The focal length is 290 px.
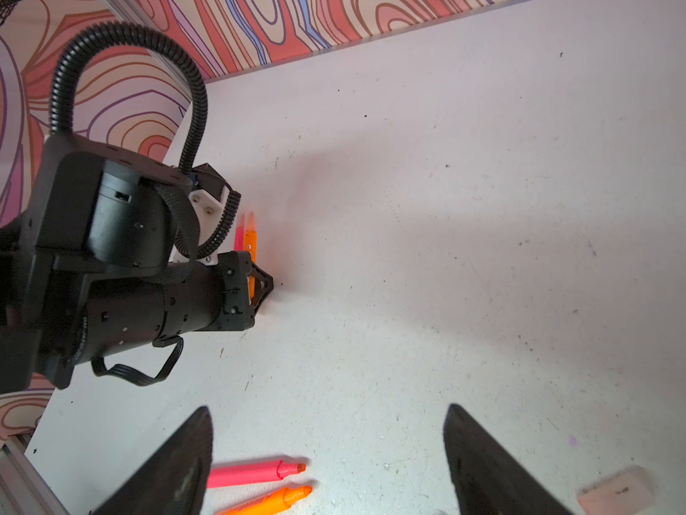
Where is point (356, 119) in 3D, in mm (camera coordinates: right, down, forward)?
(16, -179, 401)

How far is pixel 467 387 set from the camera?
0.797 feet

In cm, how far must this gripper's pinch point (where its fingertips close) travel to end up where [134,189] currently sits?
14.3

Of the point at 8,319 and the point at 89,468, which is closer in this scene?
the point at 8,319

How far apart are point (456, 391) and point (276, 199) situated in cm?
30.4

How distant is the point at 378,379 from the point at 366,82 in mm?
374

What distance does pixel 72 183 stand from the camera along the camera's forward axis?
5.18 inches

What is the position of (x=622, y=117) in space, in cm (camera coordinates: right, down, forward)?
(24.8, -11.7, 27.6)

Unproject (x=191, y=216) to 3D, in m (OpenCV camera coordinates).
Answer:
(-0.095, -0.024, 0.174)

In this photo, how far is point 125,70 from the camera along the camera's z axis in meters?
0.54

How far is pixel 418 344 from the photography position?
0.27 metres

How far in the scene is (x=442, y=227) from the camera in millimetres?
300

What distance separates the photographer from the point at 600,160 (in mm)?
269

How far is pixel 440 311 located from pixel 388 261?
70 millimetres

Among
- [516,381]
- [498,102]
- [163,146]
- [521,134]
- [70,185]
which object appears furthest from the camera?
[163,146]

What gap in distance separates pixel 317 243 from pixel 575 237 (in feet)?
0.80

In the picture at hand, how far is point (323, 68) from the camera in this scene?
47.2 centimetres

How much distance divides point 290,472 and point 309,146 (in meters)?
0.37

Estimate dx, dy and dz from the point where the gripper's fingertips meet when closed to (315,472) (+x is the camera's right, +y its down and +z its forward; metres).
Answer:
(-0.017, 0.132, 0.166)

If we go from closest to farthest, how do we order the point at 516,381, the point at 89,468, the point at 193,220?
the point at 193,220 → the point at 516,381 → the point at 89,468

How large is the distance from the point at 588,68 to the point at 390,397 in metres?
0.36

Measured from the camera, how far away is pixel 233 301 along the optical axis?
249 mm

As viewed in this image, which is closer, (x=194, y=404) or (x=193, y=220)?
(x=193, y=220)

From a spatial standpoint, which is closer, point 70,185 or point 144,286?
point 70,185

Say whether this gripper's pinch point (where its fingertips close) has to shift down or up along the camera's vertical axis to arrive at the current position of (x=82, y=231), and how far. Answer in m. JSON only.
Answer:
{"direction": "up", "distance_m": 0.063}

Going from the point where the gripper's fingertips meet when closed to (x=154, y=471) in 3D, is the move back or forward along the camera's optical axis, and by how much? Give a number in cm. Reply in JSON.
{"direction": "back", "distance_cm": 2.9}

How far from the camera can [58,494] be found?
0.36 m
